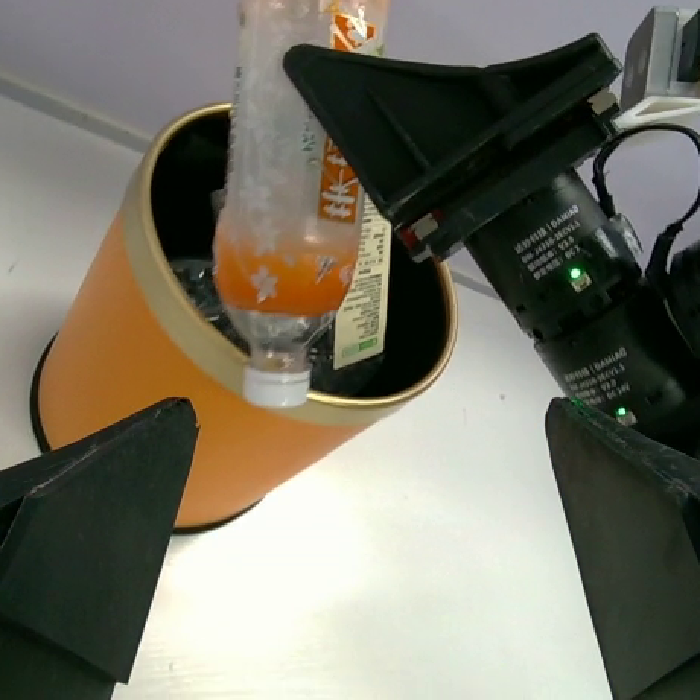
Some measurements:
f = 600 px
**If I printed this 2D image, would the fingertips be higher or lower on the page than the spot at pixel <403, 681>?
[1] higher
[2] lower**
1

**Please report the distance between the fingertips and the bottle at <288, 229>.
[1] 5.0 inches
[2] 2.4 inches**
1

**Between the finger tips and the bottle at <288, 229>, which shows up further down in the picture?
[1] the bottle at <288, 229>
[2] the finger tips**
2

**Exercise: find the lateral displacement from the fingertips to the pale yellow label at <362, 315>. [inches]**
0.5 inches to the left

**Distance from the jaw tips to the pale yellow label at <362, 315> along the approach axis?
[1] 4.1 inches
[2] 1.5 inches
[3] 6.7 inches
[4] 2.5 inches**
3

